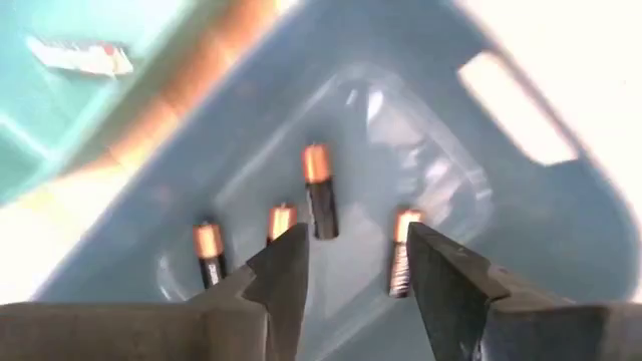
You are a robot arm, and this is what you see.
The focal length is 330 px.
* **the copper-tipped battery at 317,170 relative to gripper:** Left: 14 mm / up: 4 mm / forward: 60 mm
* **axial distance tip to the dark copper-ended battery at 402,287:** 53 mm
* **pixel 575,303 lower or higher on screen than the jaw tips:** Lower
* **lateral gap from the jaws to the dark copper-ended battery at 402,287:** Right: 32 mm
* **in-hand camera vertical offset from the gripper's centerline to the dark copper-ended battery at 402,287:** Down: 61 mm
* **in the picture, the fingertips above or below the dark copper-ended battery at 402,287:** Above
